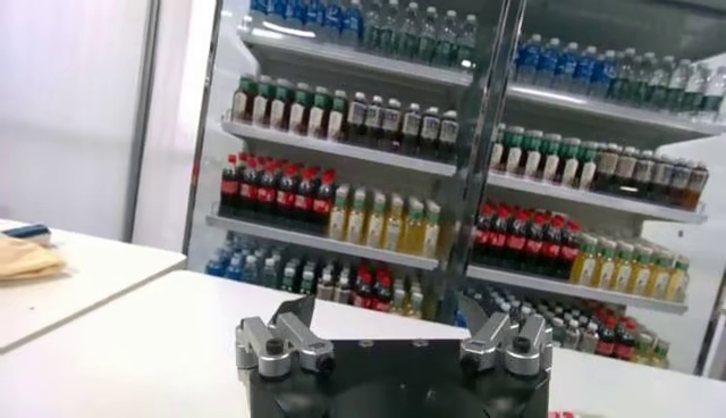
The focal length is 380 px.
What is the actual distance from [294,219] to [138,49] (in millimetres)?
1407

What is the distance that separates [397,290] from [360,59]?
872mm

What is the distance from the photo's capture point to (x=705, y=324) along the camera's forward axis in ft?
4.727

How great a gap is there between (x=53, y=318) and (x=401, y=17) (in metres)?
1.427

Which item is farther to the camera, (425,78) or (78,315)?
(425,78)

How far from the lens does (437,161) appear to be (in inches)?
55.79

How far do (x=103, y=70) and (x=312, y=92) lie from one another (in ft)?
4.445

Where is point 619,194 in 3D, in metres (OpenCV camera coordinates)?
(0.997, -0.078, 1.440)

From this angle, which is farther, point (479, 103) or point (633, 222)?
point (633, 222)

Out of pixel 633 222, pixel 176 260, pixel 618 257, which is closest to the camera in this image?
pixel 176 260

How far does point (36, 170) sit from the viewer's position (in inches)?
79.62

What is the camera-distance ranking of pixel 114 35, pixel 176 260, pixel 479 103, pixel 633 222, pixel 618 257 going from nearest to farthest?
1. pixel 176 260
2. pixel 479 103
3. pixel 618 257
4. pixel 633 222
5. pixel 114 35

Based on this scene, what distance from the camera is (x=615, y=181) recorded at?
143.4 centimetres

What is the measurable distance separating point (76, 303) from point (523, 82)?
1490mm

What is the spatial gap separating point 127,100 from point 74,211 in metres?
0.686

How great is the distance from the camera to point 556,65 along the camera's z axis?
4.600 ft

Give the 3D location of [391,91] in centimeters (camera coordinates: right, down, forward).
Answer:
(12.5, -53.4, 162.2)

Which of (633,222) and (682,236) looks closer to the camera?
(682,236)

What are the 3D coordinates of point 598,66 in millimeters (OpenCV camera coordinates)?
(902, -568, 1421)

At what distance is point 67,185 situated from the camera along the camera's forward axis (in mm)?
2036

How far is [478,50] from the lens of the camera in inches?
54.70

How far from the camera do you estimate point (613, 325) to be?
1434 mm

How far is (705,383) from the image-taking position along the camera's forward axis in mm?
582
